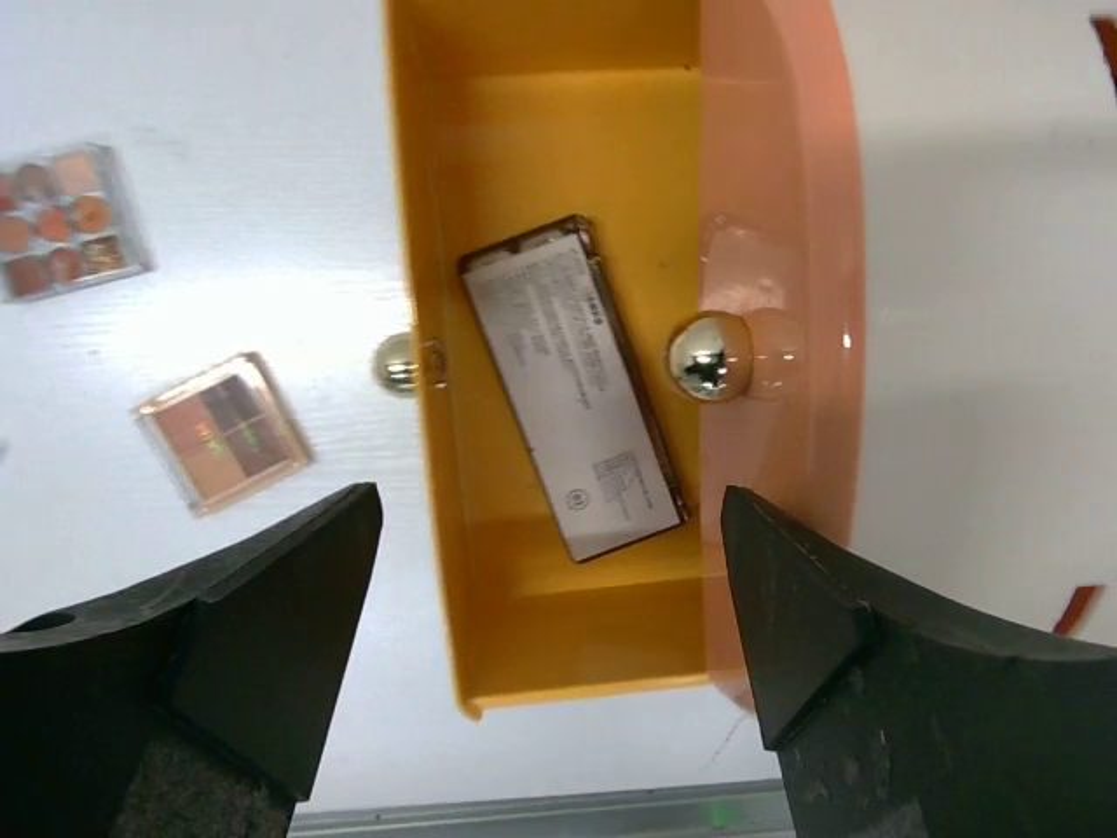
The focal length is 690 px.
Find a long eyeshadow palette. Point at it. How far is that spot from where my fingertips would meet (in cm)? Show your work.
Where the fingertips would meet: pixel (547, 502), depth ~ 14.9 cm
Long eyeshadow palette: pixel (222, 428), depth ~ 36.7 cm
Forward = object depth - fingertip depth = 36.7 - 14.9 = 21.8 cm
Right of the fingertips ~ -18.4 cm
Down from the fingertips ~ -1.1 cm
Straight-line distance = sqrt(forward**2 + right**2 + down**2) = sqrt(21.8**2 + (-18.4)**2 + (-1.1)**2) = 28.5 cm
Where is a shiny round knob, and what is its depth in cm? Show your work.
Location: (711, 348)
Opposite edges: (710, 313), (710, 400)
Size in pixels = 400 - 313 = 87 px
Physical size ~ 2.1 cm
Distance from the camera = focal length * physical size / size in pixels = 690 * 2.1 / 87 = 16.7 cm
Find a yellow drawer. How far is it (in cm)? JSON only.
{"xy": [545, 112], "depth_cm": 26.0}
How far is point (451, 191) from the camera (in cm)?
25.6
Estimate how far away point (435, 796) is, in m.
0.412
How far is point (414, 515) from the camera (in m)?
0.383
